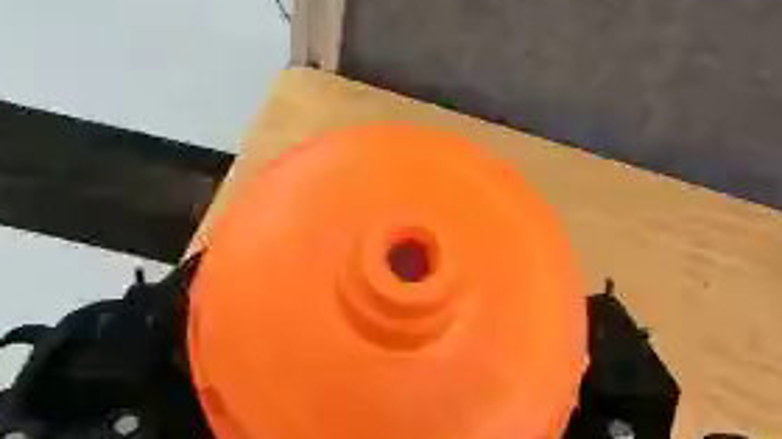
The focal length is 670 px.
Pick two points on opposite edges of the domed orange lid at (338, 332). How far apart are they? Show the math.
True size ≈ 7.1 cm
Endpoints: (188, 332), (585, 332)
Size in the image = 585 − 188 = 397 px
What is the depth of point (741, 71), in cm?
50.7
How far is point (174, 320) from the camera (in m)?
0.143
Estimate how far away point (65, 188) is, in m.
1.278
